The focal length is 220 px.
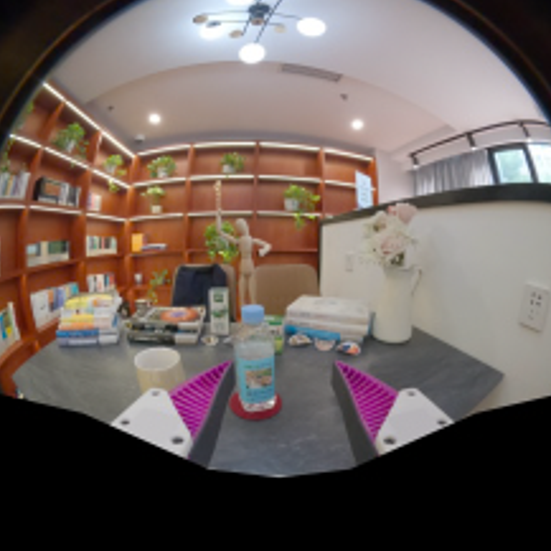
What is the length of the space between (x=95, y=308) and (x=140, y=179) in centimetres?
255.5

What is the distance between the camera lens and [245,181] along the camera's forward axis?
98.87 inches

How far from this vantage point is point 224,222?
242.9 centimetres

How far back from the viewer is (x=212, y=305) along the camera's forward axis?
0.601 m

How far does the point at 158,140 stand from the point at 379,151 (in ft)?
9.613

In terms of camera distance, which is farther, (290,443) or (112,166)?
(112,166)

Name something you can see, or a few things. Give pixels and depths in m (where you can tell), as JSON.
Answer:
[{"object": "white vase", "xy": [394, 293], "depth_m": 0.524}, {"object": "small pale cup", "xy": [158, 366]}, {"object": "grey table", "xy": [465, 374]}]

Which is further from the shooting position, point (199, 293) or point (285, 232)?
point (285, 232)

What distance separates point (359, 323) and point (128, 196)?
277.1 centimetres

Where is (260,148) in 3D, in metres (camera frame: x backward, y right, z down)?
(-2.436, -0.198, -1.578)

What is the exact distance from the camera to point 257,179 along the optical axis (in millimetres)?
2427

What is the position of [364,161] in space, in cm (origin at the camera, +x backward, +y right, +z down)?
(-263.4, 123.7, -160.7)

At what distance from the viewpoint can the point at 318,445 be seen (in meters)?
0.226

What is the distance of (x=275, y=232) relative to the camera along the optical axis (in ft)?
8.684

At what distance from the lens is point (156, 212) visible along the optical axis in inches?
89.70

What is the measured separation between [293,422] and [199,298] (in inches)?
39.26

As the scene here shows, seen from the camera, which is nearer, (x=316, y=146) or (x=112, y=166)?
(x=112, y=166)

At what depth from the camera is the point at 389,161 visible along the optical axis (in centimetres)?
246.2
